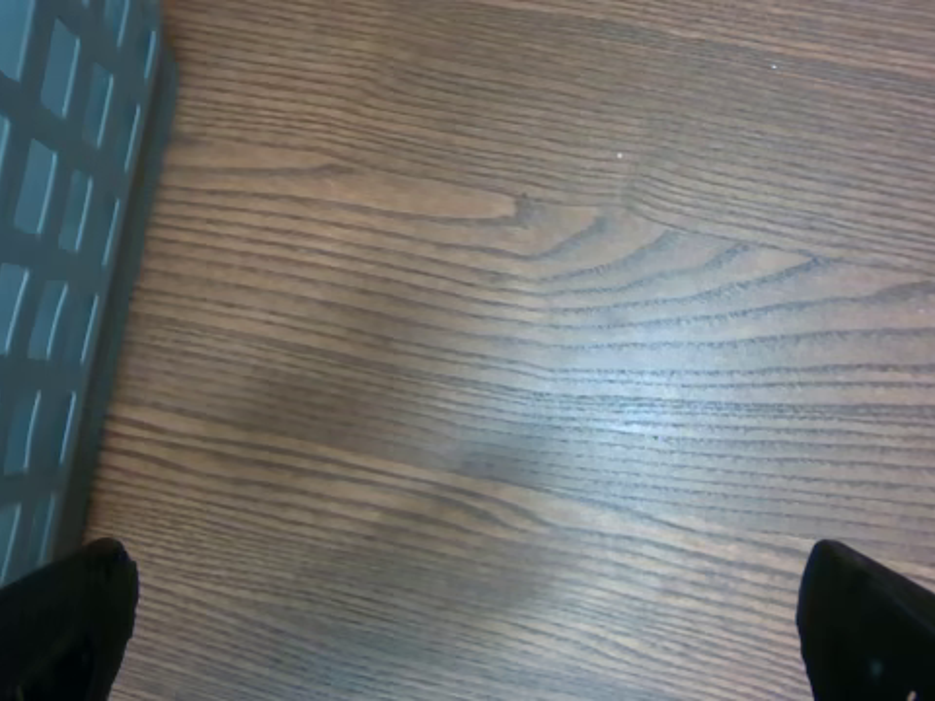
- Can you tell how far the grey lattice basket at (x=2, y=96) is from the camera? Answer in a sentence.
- The grey lattice basket has a depth from the camera of 0.163 meters.
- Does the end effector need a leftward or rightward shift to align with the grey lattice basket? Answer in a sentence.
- From the hand's current position, the grey lattice basket is to the left.
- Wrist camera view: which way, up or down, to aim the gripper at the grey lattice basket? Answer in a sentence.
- In my own camera frame, to point at the grey lattice basket I have to go up.
